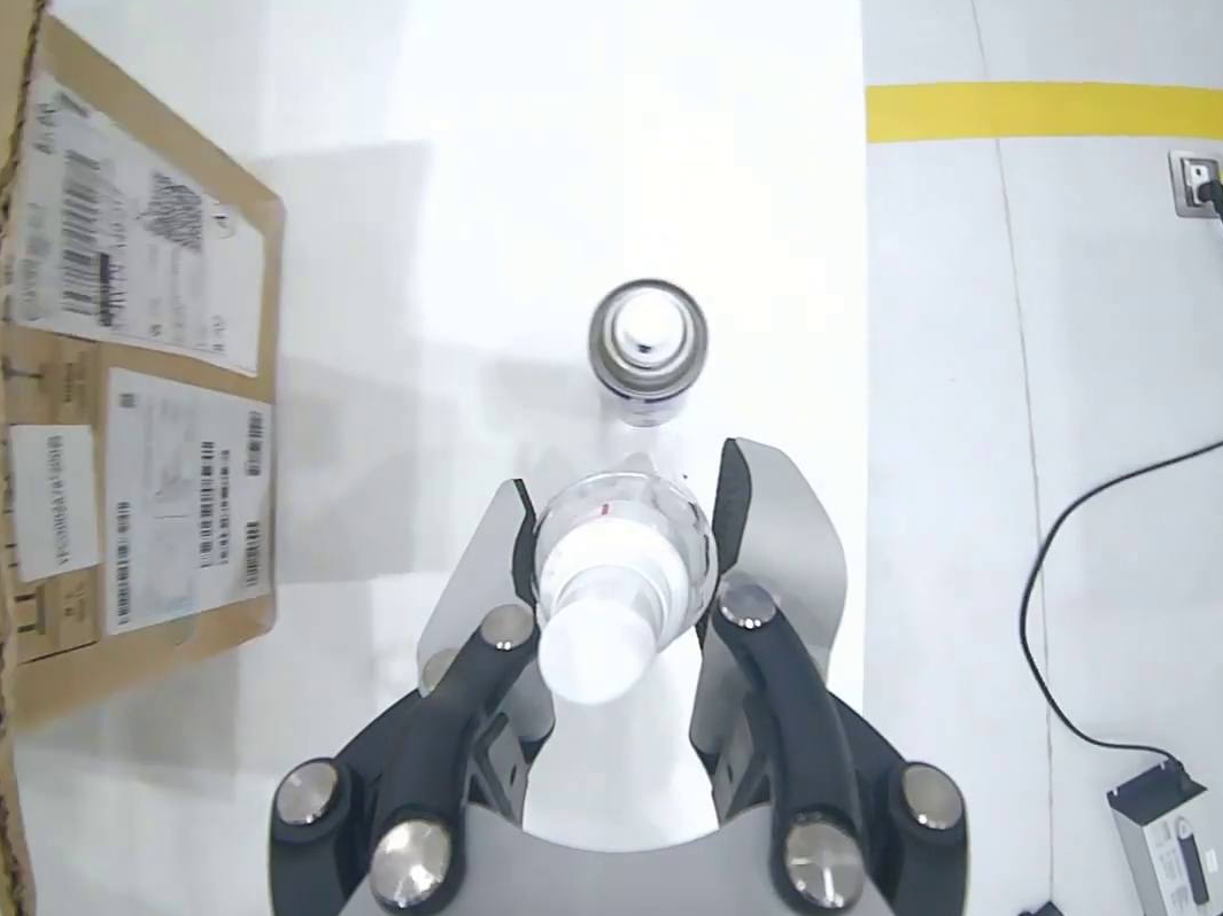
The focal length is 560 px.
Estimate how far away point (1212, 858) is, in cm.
74.9
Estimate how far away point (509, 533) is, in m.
0.11
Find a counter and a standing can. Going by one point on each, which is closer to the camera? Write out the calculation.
Counter: at (440, 233), depth ≈ 29.0 cm
Standing can: at (647, 343), depth ≈ 17.9 cm
Comparison: 17.9 < 29.0
Closer to the camera: standing can
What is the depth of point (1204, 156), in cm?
86.5
